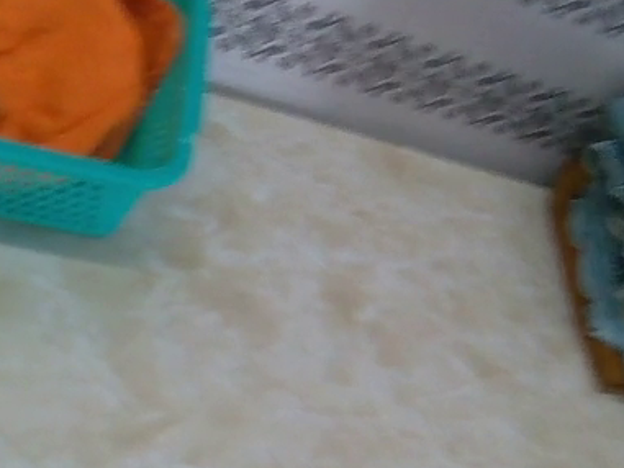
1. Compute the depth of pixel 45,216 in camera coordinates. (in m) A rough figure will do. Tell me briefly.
0.44 m.
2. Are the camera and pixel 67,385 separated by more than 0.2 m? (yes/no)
yes
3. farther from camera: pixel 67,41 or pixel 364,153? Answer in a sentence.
I think pixel 364,153.
